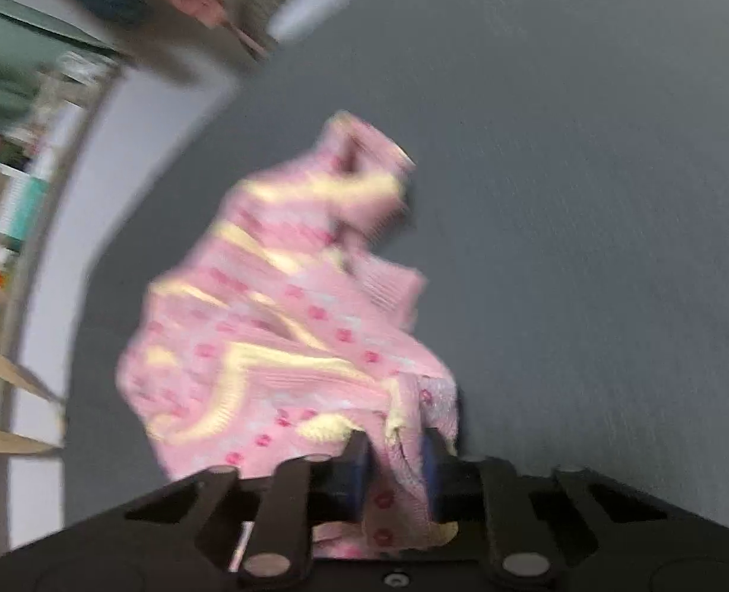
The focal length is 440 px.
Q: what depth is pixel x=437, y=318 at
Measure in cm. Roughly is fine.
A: Approximately 21 cm.
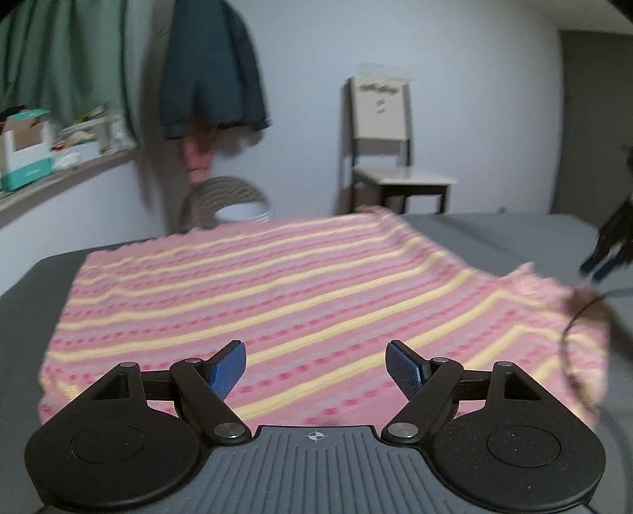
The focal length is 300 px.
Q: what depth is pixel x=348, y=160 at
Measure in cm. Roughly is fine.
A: Approximately 160 cm.
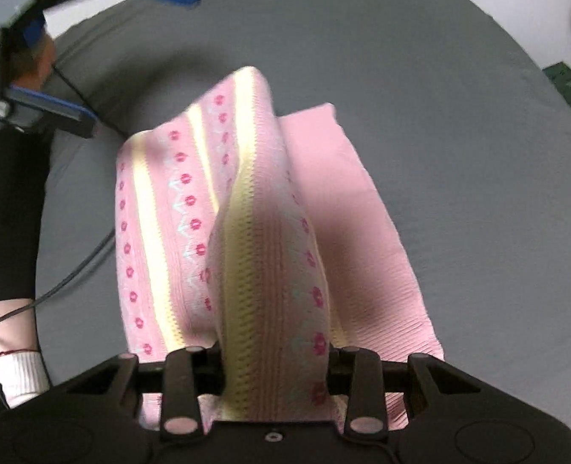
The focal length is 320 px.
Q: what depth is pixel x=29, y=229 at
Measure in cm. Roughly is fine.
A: Approximately 23 cm.
